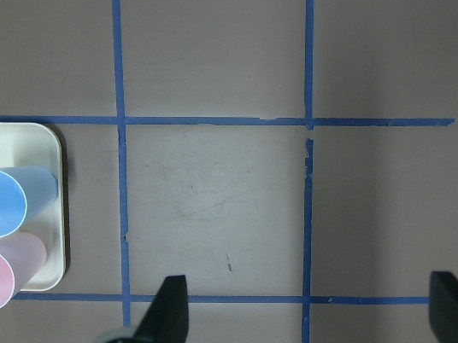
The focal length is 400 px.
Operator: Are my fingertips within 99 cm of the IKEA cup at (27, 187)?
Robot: yes
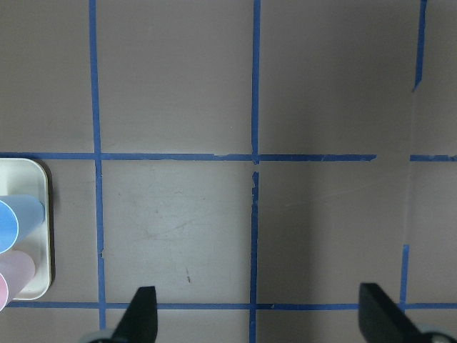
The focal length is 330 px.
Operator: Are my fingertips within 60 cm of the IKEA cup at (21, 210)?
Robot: yes
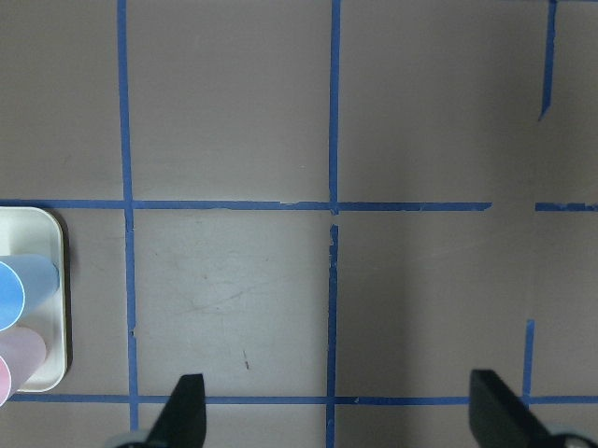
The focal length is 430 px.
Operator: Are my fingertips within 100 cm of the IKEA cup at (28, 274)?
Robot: yes
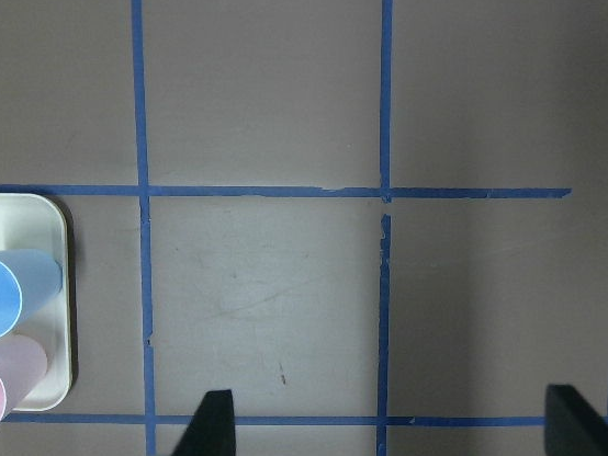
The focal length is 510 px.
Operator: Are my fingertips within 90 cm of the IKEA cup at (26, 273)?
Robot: yes
